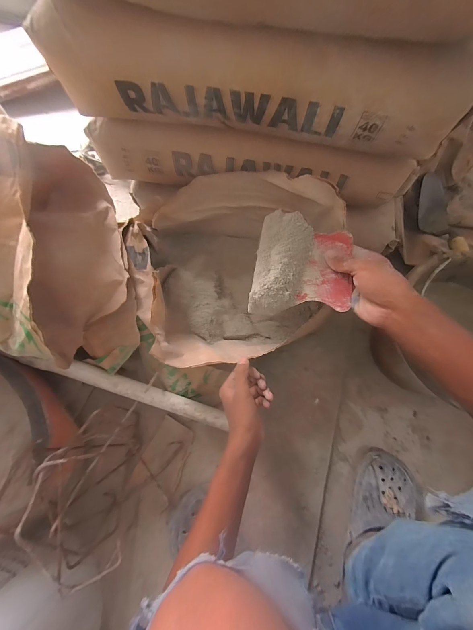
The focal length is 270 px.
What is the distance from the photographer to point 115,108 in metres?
0.410

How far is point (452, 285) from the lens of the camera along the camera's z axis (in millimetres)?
530

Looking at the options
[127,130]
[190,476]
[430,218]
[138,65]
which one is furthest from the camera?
[430,218]

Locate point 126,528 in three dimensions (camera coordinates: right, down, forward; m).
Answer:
(-0.201, 0.388, 0.490)

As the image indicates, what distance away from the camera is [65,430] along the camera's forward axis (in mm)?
483

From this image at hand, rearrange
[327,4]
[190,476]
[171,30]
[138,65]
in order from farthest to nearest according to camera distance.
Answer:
[190,476] > [138,65] > [171,30] > [327,4]

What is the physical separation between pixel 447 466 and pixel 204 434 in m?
0.497

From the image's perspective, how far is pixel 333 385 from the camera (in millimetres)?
591

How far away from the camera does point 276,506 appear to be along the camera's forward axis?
1.694 feet

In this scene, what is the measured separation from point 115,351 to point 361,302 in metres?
0.396

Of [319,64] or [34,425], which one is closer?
[319,64]

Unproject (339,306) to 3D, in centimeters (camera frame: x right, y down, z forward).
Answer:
(13.8, -1.1, 36.0)

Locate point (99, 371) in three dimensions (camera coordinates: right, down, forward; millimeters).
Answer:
(-243, 101, 480)

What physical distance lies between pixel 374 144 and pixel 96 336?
1.752 ft

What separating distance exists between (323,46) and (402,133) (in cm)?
15.9

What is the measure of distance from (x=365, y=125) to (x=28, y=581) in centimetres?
78.2

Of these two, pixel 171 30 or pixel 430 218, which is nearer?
pixel 171 30

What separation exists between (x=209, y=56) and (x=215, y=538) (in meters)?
0.614

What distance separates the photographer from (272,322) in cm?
56.5

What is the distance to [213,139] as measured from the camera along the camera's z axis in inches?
17.46

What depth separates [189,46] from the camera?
1.066 feet

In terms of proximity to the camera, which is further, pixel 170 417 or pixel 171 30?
pixel 170 417

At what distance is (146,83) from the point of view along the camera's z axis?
367 millimetres
